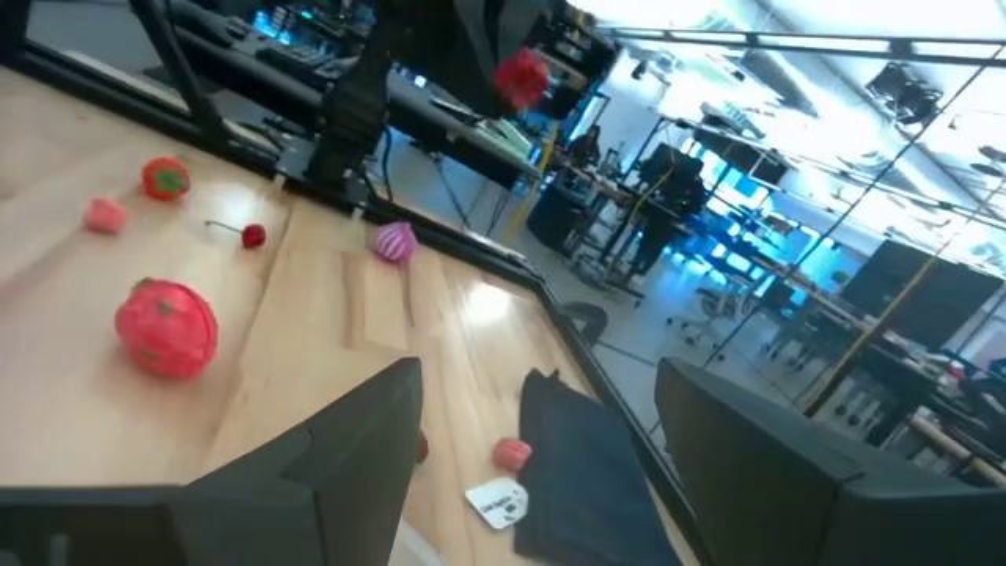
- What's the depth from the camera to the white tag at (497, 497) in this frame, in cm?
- Approximately 36.3 cm
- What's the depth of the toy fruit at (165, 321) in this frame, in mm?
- Approximately 291 mm
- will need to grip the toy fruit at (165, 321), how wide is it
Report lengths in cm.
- Approximately 5.7 cm
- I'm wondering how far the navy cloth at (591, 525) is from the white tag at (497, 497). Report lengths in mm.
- Approximately 74 mm
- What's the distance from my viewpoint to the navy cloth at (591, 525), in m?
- Approximately 0.372 m
